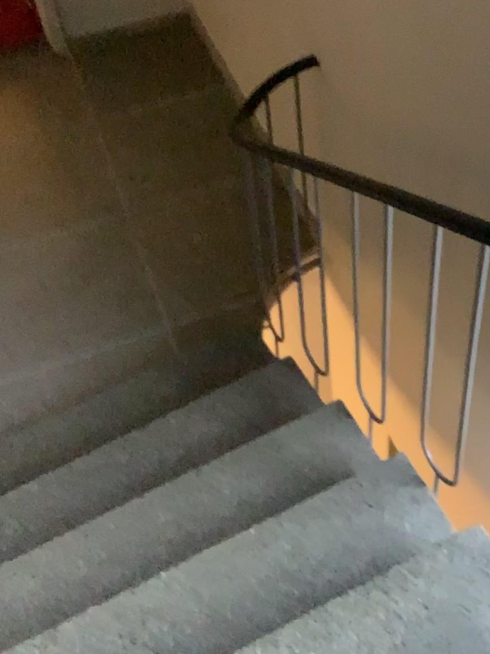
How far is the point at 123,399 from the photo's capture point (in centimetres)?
319

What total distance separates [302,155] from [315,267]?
25.2 inches

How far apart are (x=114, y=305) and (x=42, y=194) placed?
0.79 metres

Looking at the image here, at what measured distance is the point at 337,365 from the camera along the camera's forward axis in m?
2.66

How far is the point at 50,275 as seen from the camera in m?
3.73

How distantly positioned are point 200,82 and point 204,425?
218 centimetres

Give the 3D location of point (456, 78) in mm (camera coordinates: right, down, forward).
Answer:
(472, -552, 1980)

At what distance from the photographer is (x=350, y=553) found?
219cm

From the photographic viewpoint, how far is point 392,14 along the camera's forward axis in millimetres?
2206

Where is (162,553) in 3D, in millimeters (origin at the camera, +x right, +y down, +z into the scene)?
(-208, 570, 2396)

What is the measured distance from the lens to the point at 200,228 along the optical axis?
3790 millimetres

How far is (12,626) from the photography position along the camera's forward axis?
7.58ft

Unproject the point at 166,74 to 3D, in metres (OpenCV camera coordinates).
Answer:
(-0.39, -1.26, 4.51)

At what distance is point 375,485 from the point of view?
7.76 ft

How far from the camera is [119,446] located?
287cm

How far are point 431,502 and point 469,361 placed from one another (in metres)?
0.42

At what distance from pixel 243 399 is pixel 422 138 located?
1070 millimetres
